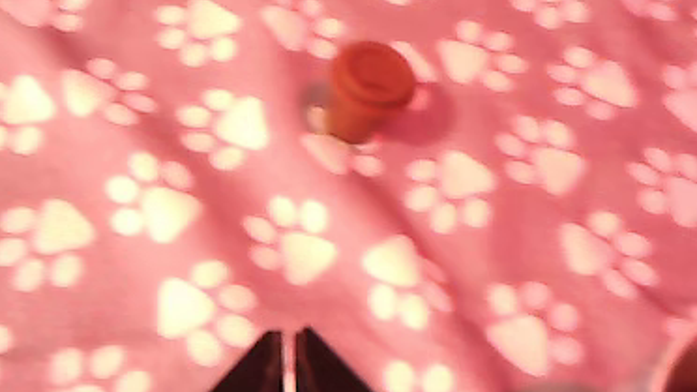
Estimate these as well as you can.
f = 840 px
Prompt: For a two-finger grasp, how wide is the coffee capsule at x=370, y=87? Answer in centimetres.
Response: About 3.5 cm

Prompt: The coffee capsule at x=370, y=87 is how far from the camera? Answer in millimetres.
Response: About 282 mm

